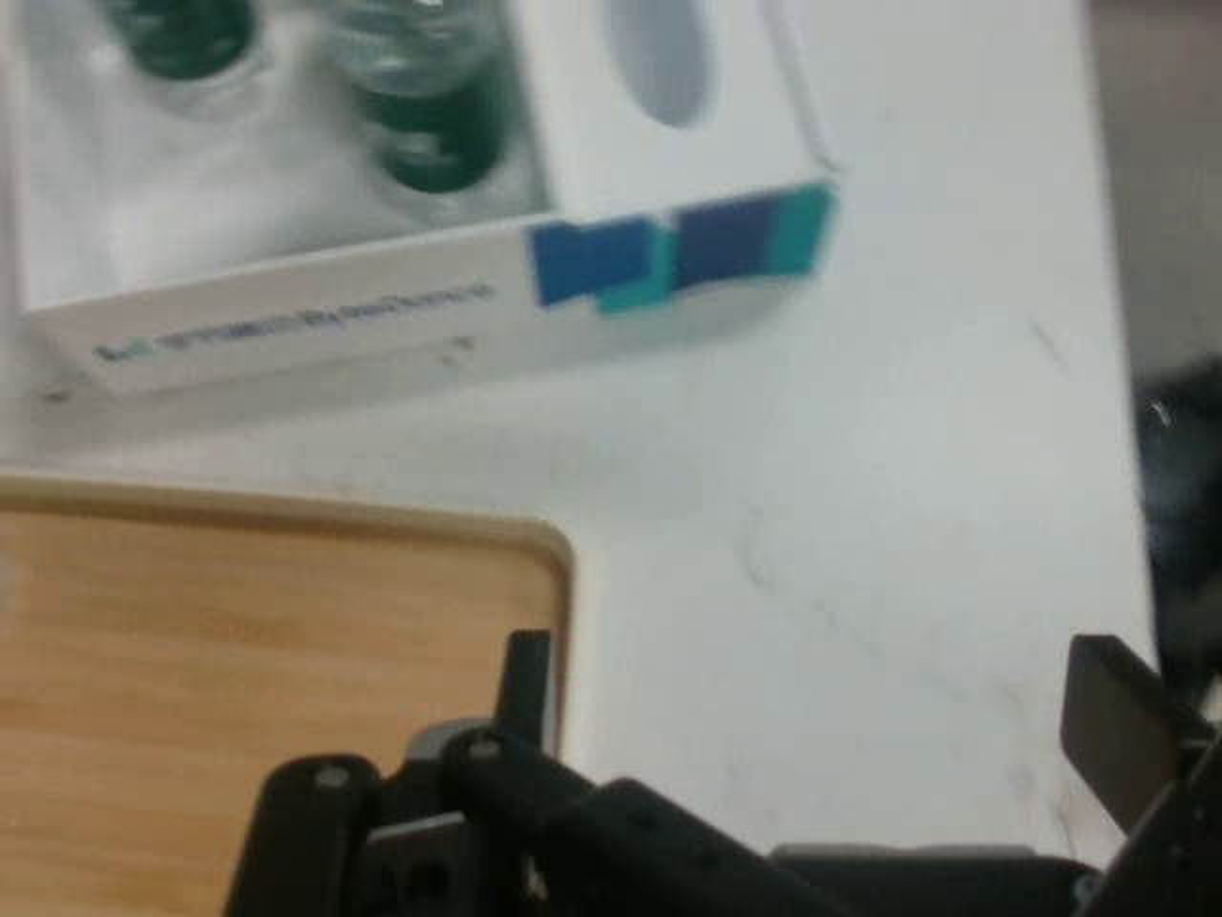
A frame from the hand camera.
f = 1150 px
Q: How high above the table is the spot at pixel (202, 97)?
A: around 25 mm
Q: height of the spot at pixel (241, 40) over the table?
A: around 45 mm
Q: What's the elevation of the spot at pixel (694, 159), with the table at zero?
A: around 71 mm
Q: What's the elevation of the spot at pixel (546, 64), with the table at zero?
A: around 73 mm
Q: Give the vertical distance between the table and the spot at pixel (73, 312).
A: around 71 mm
